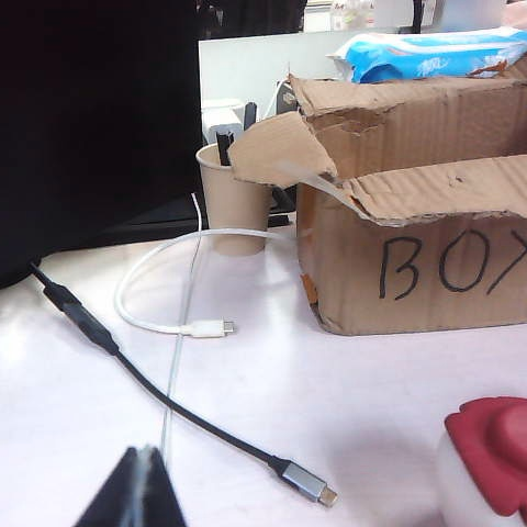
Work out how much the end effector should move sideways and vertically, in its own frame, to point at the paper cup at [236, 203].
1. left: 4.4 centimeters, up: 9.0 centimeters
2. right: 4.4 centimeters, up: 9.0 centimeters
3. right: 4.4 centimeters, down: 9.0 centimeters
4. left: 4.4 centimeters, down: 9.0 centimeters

3

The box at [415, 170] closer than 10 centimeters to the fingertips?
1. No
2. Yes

1

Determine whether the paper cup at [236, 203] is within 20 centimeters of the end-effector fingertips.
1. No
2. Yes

1

